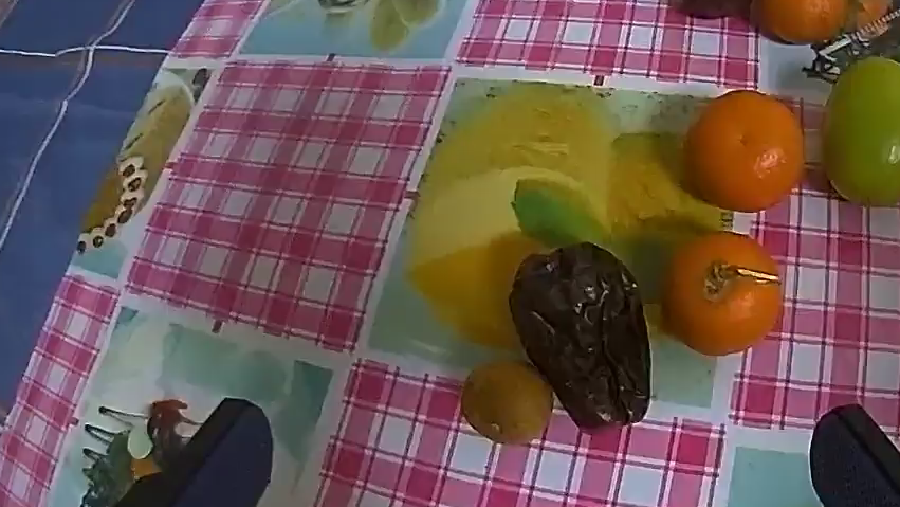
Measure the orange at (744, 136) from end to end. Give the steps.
Actual span ≈ 3.7 cm
Opposite edges: (744, 91), (744, 210)
Span in the image = 210 - 91 = 119 px
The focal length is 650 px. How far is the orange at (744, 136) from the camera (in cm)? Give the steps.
Distance = focal length · actual span / span in the image = 650 · 3.7 / 119 = 20.2 cm
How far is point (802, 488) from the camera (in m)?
0.165
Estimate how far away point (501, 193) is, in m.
0.228
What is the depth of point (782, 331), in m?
0.189
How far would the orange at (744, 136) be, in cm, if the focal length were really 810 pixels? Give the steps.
Distance = focal length · actual span / span in the image = 810 · 3.7 / 119 = 25.2 cm
